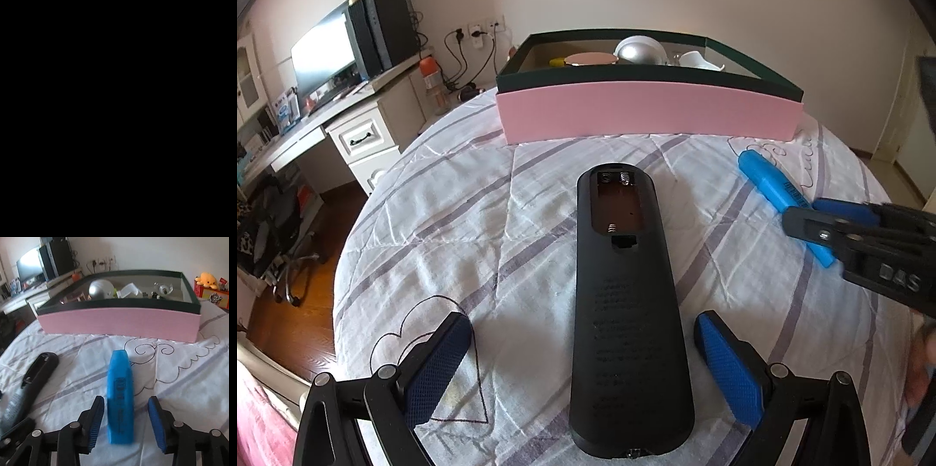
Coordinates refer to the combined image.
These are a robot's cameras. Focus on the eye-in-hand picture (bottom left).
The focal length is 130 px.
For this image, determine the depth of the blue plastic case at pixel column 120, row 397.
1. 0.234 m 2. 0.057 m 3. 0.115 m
3.

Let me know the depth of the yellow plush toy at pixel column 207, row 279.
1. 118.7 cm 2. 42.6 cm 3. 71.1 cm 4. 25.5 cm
3.

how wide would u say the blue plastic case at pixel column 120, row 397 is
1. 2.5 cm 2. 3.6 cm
1.

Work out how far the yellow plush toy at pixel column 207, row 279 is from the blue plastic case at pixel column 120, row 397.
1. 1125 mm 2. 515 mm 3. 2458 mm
1.

